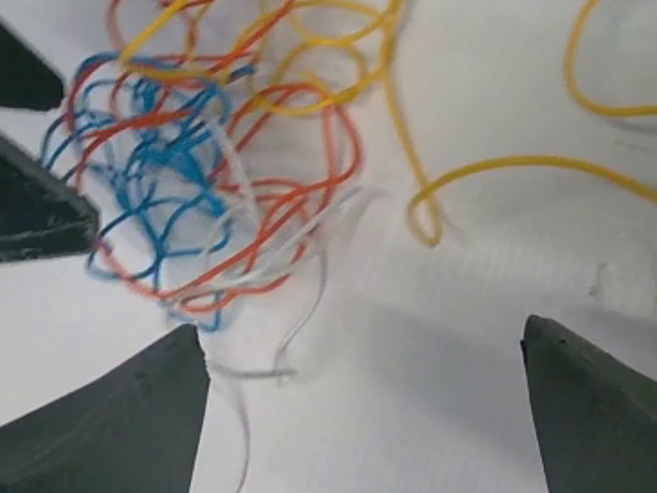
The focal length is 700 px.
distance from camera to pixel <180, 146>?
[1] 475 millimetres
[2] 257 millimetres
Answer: 2
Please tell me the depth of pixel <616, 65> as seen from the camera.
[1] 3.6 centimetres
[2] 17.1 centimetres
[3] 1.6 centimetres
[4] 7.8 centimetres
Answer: 2
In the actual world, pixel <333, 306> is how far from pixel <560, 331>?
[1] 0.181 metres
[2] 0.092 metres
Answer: 2
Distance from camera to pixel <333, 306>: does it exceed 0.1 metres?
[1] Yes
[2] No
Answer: 1
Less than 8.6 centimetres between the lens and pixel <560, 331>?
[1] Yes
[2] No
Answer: 2
